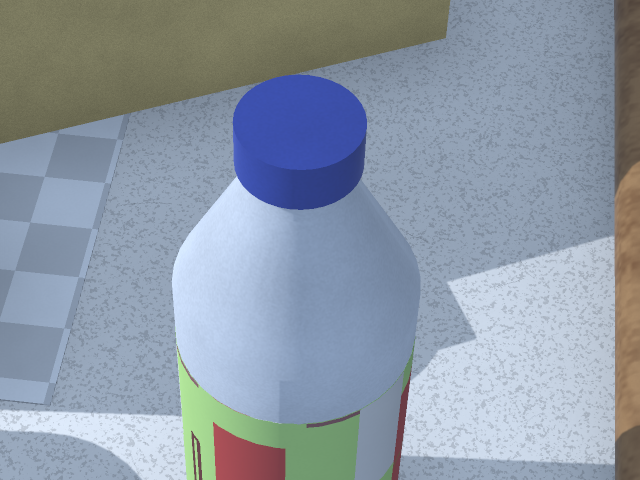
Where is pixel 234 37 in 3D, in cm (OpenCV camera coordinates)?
(-3.3, -7.9, 58.7)

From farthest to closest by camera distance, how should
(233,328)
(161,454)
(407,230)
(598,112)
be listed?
1. (598,112)
2. (407,230)
3. (161,454)
4. (233,328)

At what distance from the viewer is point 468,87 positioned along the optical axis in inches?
24.11

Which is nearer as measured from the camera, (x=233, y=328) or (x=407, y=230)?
(x=233, y=328)

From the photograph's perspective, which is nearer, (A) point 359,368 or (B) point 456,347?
(A) point 359,368

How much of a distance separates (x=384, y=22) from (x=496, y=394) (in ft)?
0.57

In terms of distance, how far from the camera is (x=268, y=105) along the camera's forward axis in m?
0.34

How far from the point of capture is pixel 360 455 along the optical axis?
0.39m

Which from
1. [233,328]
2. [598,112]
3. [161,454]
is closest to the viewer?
[233,328]

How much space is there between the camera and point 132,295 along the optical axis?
1.766 ft

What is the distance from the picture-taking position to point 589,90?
0.61 m

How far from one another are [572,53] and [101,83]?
0.20 metres

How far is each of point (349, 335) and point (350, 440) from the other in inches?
1.56

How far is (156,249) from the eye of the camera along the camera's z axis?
1.813 feet

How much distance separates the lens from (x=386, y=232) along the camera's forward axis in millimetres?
365

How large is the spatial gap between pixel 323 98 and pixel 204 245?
0.161ft

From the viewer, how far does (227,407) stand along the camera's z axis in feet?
1.24

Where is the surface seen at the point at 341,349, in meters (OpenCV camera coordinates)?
(0.005, 0.026, 0.359)

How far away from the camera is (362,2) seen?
598 millimetres

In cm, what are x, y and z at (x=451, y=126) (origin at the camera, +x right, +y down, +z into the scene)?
(5.2, -4.5, 59.8)

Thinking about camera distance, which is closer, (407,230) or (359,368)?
(359,368)

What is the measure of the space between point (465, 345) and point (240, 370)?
0.18 metres

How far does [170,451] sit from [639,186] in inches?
7.61
